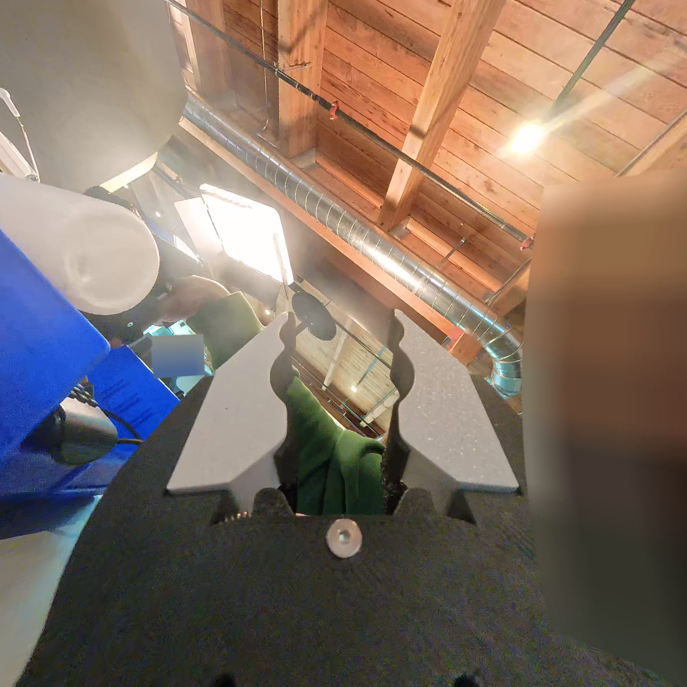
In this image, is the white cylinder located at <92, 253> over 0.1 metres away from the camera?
yes
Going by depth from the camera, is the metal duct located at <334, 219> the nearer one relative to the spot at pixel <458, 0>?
no
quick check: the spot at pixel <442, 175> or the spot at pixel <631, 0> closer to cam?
The spot at pixel <631, 0> is closer.
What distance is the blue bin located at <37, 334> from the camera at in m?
Its depth is about 0.14 metres.
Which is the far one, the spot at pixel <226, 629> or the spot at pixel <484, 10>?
The spot at pixel <484, 10>, I'd say.
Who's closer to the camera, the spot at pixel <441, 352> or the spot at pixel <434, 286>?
The spot at pixel <441, 352>, it seems.
